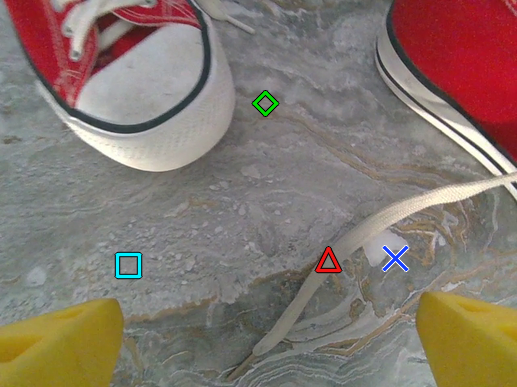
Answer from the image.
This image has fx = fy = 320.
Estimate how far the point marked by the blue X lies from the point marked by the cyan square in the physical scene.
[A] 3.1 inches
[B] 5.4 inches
[B] 5.4 inches
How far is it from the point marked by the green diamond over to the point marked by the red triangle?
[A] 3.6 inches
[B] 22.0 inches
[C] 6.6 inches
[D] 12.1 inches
[A] 3.6 inches
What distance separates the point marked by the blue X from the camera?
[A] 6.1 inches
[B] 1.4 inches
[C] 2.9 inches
[A] 6.1 inches
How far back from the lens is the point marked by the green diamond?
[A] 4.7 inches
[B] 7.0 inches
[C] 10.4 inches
[B] 7.0 inches
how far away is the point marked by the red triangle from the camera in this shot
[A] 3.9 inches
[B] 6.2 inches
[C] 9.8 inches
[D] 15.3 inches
[B] 6.2 inches
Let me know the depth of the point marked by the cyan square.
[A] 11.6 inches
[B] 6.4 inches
[B] 6.4 inches
